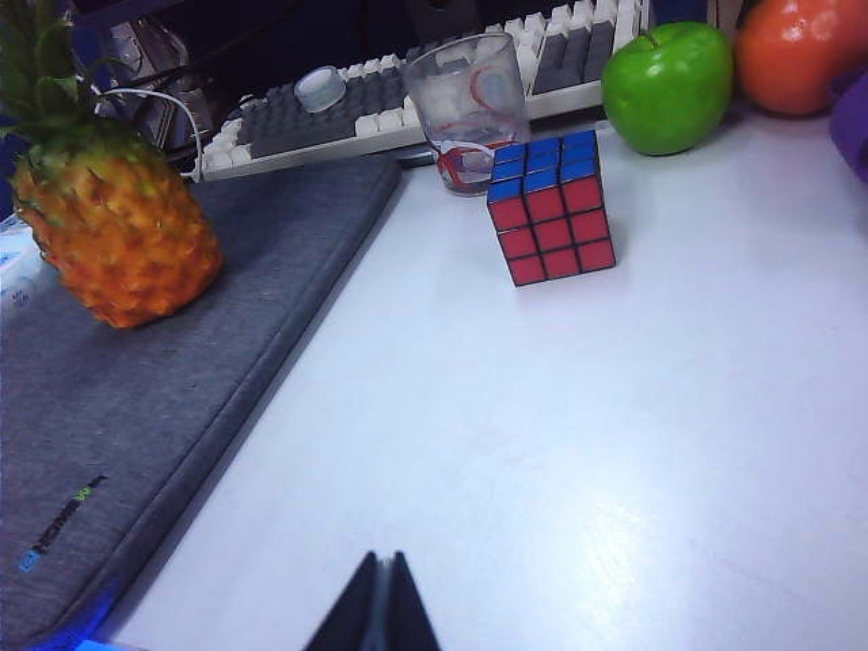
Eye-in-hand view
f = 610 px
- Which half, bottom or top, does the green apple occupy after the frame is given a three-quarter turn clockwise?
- Top.
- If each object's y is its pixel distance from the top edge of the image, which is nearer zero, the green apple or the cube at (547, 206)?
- The green apple.
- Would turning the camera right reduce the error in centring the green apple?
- Yes.
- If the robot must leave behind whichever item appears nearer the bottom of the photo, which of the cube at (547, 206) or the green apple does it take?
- The green apple.
